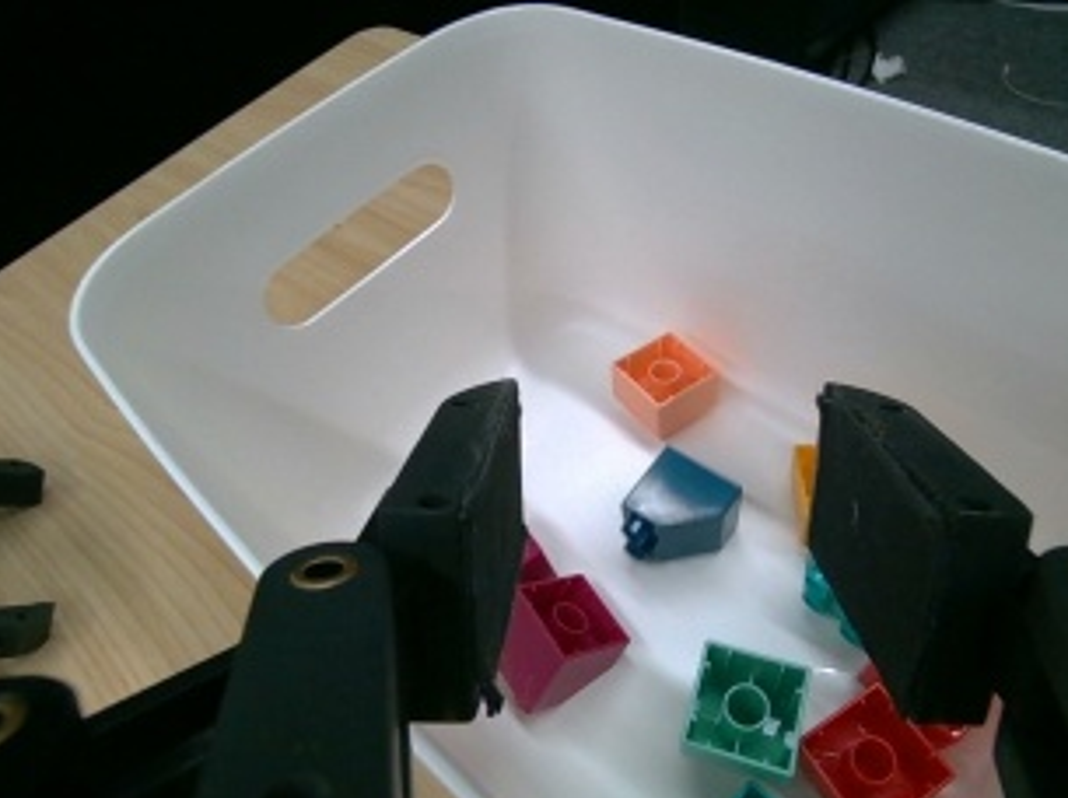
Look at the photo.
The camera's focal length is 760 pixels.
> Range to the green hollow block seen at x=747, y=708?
23.9 centimetres.
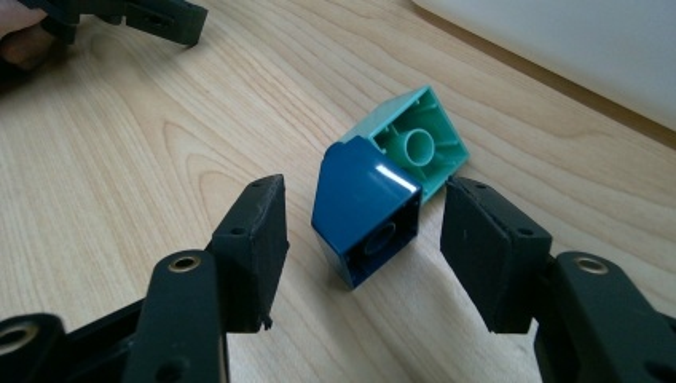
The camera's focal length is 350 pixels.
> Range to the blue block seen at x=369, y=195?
10.0 centimetres.
